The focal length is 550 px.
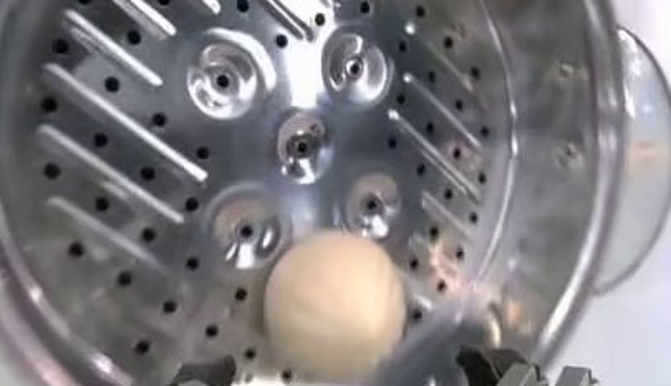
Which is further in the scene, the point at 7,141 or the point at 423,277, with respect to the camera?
the point at 423,277

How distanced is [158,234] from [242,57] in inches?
3.66

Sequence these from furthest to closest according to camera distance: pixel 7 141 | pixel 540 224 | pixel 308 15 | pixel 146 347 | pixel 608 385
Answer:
1. pixel 608 385
2. pixel 540 224
3. pixel 308 15
4. pixel 146 347
5. pixel 7 141

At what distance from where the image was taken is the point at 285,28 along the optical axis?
0.904 feet

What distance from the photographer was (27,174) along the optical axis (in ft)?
0.741

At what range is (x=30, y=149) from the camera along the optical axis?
0.741ft

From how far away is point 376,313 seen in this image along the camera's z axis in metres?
0.243

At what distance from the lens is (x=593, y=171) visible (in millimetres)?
291

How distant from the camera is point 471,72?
0.328 m

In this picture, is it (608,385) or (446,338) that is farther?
(608,385)

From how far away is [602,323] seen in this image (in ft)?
1.925

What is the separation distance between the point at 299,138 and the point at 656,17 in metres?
0.511

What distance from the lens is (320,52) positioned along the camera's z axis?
284mm

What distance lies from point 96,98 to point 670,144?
0.601 m

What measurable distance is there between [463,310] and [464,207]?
0.061 meters

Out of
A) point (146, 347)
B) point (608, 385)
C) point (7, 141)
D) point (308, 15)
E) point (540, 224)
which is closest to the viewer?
point (7, 141)

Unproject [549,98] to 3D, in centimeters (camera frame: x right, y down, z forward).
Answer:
(12.1, -5.3, 31.6)

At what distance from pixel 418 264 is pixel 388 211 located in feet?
0.124

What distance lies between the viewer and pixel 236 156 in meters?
0.265

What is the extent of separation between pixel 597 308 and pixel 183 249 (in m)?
0.491

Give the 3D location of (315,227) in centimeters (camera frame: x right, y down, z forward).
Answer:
(-1.1, 1.8, 28.4)

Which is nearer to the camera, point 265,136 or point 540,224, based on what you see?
point 265,136

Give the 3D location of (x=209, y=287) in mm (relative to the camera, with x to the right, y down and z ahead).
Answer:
(-61, 46, 262)
